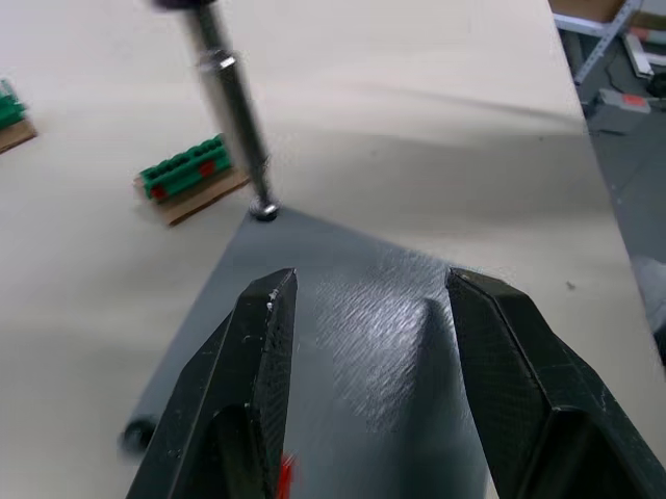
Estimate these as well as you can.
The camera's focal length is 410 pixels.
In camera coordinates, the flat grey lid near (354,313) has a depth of 0.108 m.
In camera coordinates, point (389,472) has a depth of 0.087 m.
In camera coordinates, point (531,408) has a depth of 0.060 m.
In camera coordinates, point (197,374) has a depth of 0.063 m.
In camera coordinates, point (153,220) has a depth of 0.180 m.
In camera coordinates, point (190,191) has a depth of 0.184 m.
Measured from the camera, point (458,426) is 0.093 m away.
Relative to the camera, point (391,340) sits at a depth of 0.104 m.
